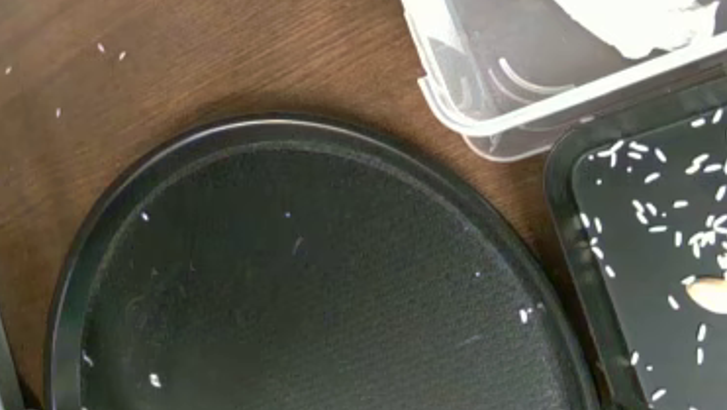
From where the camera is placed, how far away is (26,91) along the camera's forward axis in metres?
0.461

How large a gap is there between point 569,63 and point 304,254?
0.572ft

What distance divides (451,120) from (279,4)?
0.607 ft

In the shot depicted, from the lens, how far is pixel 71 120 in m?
0.445

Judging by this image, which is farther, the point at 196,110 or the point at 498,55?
the point at 196,110

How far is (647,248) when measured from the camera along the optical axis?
31.3cm

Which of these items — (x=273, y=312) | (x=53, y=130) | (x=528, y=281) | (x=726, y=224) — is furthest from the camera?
(x=53, y=130)

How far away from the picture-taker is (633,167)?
314 mm

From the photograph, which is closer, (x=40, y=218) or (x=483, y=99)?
(x=483, y=99)

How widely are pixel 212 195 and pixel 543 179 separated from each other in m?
0.198

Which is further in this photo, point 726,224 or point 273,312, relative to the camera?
point 273,312

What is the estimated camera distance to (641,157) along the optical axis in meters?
0.312

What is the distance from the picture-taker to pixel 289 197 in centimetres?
37.8

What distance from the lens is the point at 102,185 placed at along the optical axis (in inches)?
17.15

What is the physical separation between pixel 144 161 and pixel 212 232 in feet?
0.219

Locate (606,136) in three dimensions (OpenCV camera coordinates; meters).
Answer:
(0.114, -0.033, 0.316)

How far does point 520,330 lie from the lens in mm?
333

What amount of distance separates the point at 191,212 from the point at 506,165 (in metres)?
0.198

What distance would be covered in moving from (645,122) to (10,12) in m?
0.449

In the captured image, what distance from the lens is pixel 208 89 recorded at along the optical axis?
1.319ft

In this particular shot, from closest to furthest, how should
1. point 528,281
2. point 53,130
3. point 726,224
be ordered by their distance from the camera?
point 726,224, point 528,281, point 53,130

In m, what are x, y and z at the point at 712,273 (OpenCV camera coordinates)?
(0.154, 0.030, 0.304)

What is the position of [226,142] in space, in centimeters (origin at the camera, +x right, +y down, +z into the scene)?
(-8.6, -3.9, 39.0)
